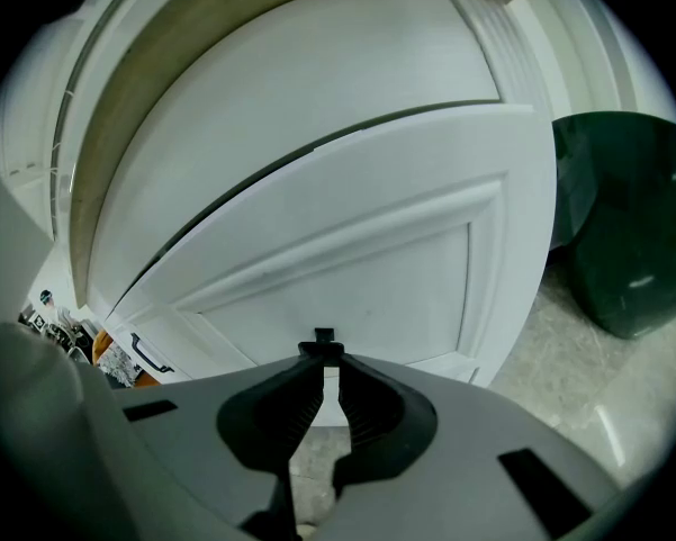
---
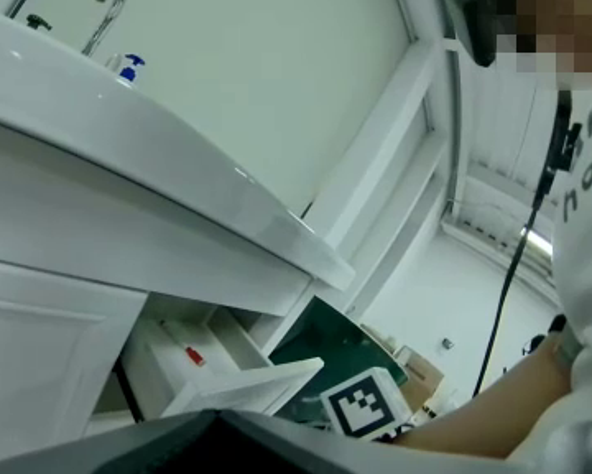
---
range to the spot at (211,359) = 38.8 cm.
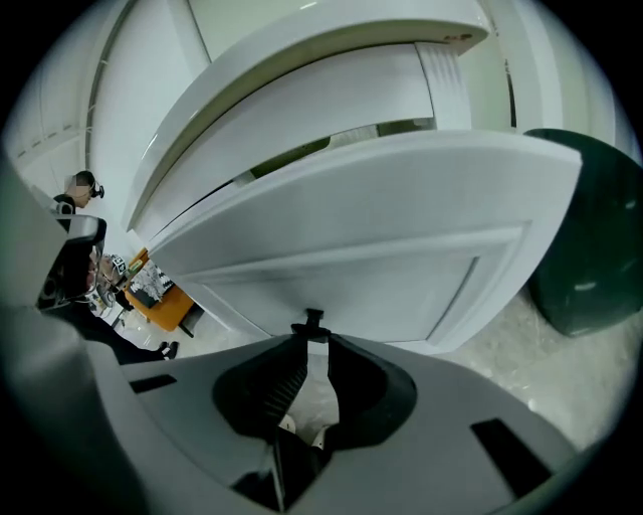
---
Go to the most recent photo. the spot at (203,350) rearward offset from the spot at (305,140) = 56.6 cm.
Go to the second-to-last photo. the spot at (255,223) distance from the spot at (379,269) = 298.8 cm.
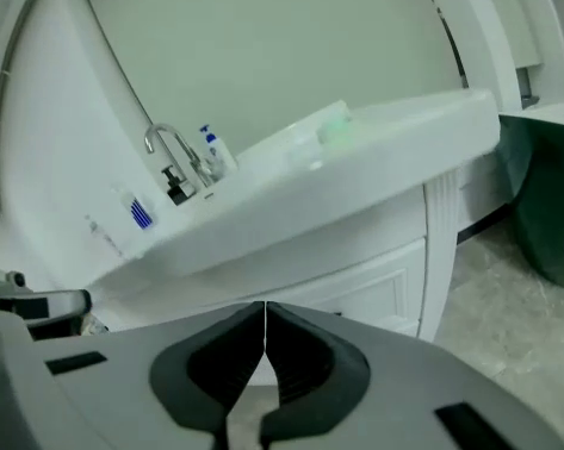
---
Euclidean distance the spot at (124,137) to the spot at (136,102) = 23.7 cm.
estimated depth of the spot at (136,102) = 60.6 cm.
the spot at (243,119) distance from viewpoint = 68.9 cm.
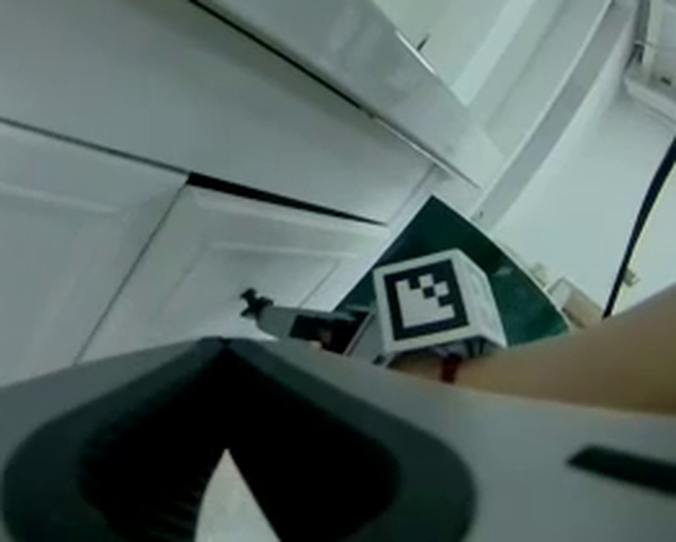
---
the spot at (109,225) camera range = 21.6 cm.
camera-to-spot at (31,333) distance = 24.5 cm.
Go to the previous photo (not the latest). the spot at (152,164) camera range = 65.5 cm.
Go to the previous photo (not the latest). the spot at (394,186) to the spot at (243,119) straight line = 74.9 cm.
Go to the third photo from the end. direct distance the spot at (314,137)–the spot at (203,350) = 115.8 cm.
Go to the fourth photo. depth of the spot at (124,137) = 55.0 cm.
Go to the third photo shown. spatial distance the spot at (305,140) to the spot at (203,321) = 128.7 cm.
